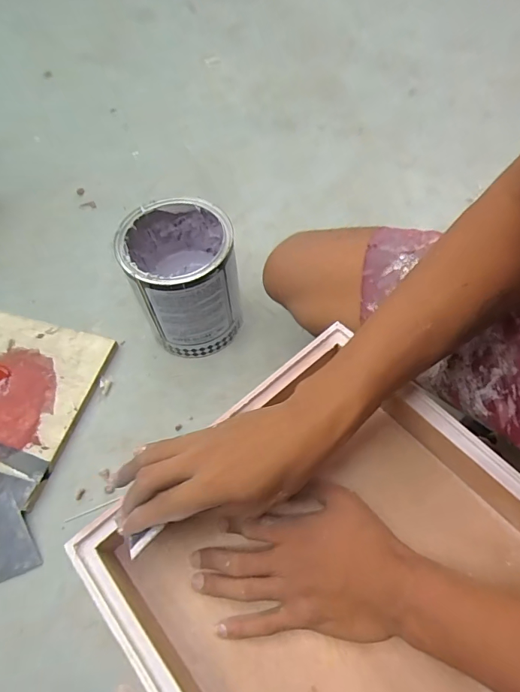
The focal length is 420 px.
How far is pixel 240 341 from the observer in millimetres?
734

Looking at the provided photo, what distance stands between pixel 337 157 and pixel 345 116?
0.465 ft

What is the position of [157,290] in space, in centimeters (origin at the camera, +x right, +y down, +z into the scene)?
(-13.6, -7.3, 56.1)

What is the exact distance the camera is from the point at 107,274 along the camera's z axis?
83.7cm

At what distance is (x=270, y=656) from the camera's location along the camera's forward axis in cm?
33.3

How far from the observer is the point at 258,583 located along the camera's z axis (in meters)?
0.332

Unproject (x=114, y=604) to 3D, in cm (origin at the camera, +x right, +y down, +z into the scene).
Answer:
(-10.8, 19.2, 31.3)

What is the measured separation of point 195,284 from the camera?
555mm

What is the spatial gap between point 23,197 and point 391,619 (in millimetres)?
1073

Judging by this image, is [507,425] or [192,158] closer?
[507,425]

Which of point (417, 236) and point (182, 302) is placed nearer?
point (417, 236)

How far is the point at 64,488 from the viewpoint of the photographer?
0.610 meters

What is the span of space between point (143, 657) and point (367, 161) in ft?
3.162

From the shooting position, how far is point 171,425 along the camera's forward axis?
658mm

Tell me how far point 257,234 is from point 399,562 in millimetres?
664

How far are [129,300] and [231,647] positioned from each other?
0.590m

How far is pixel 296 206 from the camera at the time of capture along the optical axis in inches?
35.32

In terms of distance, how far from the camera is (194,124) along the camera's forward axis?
3.725ft

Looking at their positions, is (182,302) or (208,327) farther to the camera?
(208,327)

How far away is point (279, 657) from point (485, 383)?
307mm

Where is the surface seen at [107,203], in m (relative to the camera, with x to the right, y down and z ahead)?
(-0.335, -0.314, 0.925)

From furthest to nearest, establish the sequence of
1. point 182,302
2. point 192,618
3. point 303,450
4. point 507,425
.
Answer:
1. point 182,302
2. point 507,425
3. point 192,618
4. point 303,450

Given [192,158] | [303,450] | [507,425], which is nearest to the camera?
[303,450]
